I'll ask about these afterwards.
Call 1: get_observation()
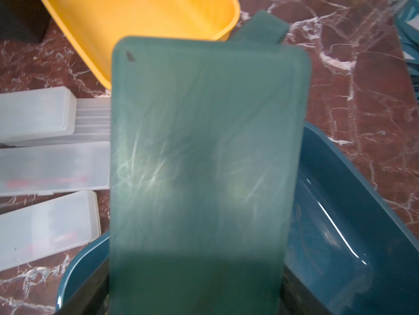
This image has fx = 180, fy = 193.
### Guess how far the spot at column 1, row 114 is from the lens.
Depth: 23.6 centimeters.

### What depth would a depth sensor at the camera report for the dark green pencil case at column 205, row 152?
6.4 centimeters.

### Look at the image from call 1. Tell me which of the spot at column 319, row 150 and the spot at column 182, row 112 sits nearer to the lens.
The spot at column 182, row 112 sits closer.

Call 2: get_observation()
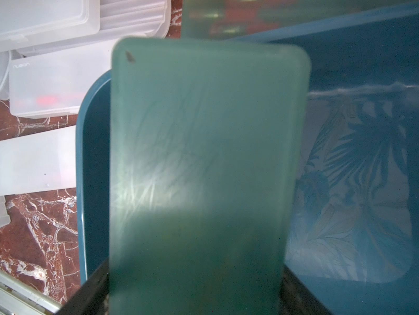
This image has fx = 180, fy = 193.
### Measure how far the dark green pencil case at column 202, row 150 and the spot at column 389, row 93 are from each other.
Just about 20.6 centimeters.

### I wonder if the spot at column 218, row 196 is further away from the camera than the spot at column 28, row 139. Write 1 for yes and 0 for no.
0

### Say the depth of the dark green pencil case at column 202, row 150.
The depth is 6.4 centimeters.

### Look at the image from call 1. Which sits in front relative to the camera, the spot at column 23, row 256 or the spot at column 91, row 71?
That would be the spot at column 23, row 256.

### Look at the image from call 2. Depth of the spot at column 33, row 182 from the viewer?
Somewhere near 19.5 centimeters.

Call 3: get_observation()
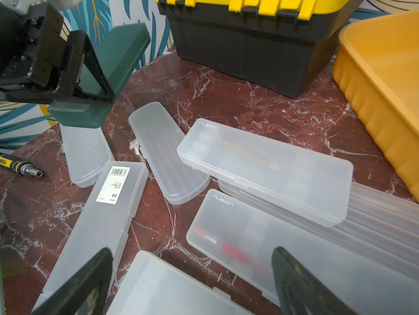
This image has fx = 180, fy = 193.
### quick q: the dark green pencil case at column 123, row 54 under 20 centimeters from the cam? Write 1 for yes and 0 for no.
0

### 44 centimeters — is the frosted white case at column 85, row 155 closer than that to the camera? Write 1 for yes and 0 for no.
1

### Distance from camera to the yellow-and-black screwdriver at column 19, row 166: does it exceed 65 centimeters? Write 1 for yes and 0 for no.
0

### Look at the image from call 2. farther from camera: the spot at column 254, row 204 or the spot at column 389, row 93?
The spot at column 389, row 93 is the more distant one.

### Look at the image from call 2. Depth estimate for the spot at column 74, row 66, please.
19.7 centimeters from the camera.

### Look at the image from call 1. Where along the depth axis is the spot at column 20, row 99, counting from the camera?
Close to 24.2 centimeters.

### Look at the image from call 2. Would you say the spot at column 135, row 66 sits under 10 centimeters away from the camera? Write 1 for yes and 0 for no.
1

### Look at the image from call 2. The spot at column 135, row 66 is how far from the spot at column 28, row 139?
It's about 24.5 centimeters.

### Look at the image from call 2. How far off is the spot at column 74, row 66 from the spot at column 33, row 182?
Looks like 14.3 centimeters.

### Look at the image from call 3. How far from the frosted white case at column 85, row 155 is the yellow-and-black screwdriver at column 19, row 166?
I'd say 12.7 centimeters.

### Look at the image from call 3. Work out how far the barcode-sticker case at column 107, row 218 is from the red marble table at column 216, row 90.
Estimated: 30.4 centimeters.

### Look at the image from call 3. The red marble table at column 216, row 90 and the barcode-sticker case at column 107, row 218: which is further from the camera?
I think the red marble table.

